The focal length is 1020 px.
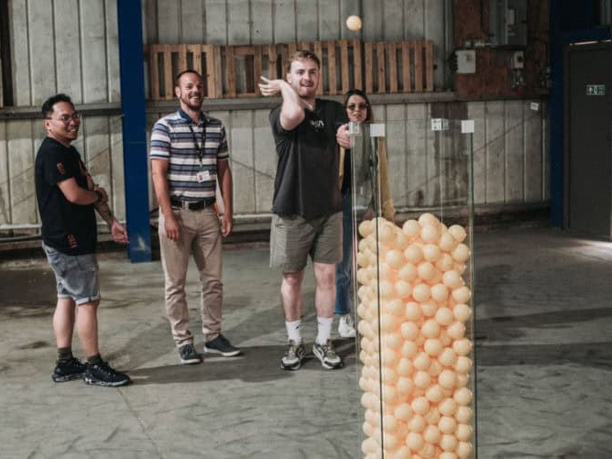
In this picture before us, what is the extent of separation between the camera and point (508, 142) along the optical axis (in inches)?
505

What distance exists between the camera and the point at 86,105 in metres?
11.2

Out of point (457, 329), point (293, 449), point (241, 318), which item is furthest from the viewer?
point (241, 318)

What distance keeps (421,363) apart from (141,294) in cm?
558

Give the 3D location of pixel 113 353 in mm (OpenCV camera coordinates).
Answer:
(-1346, 863, 7105)

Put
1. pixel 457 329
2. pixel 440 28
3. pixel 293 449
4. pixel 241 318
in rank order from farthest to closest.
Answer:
pixel 440 28 → pixel 241 318 → pixel 293 449 → pixel 457 329

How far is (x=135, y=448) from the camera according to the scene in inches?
202

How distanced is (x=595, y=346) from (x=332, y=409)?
2.18 m

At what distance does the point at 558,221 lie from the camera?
41.4ft

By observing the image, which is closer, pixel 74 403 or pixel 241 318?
pixel 74 403

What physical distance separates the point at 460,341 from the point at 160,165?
3.03 meters

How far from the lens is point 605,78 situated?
454 inches

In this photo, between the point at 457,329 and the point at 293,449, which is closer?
the point at 457,329

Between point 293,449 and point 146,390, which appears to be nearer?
point 293,449

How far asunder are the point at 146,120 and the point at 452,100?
12.6ft

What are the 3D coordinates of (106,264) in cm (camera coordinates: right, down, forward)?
(-214, 37, 1095)

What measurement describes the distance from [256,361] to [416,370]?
2.89 meters

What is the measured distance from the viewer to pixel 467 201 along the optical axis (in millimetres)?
4130

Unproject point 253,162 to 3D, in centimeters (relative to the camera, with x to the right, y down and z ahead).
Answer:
(-61, -78, 1192)

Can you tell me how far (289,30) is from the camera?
12.0 meters

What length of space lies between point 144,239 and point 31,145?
1637 millimetres

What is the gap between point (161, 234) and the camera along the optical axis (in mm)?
6613

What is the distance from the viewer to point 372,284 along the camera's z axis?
4.12 m
